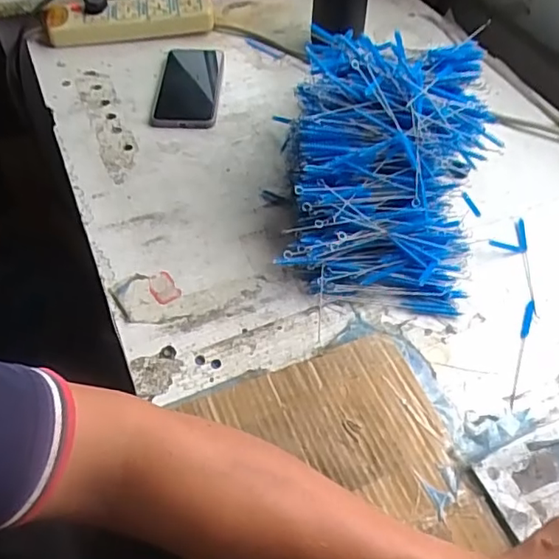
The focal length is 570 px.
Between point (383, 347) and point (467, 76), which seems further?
point (467, 76)

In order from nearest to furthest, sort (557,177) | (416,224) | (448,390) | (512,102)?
(448,390)
(416,224)
(557,177)
(512,102)

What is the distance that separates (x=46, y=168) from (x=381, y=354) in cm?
100.4

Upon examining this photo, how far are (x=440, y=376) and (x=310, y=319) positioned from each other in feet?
0.406

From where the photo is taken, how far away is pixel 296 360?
0.491 meters

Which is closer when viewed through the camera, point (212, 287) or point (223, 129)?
point (212, 287)

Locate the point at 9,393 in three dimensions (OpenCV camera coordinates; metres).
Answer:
(-0.134, 0.057, 0.282)

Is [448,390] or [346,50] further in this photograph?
[346,50]

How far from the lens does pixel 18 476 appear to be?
0.876 feet

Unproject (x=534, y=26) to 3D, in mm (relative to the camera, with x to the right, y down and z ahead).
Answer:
(386, -383, 858)

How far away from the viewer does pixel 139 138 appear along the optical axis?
67.8 centimetres

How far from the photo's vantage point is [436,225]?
537 millimetres

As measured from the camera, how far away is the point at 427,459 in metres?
0.433

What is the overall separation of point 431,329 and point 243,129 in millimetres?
344

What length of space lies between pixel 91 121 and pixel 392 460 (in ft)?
1.761

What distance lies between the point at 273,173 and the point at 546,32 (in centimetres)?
52.4

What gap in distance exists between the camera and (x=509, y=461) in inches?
16.79

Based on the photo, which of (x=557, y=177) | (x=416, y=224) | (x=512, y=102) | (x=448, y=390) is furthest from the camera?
(x=512, y=102)

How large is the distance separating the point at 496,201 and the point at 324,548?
1.438 ft

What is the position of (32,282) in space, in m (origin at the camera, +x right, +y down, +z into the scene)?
(-0.614, 0.006, 1.405)

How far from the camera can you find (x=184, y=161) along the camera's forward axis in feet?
2.133

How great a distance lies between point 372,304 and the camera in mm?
526

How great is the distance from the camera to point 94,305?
139.7 centimetres
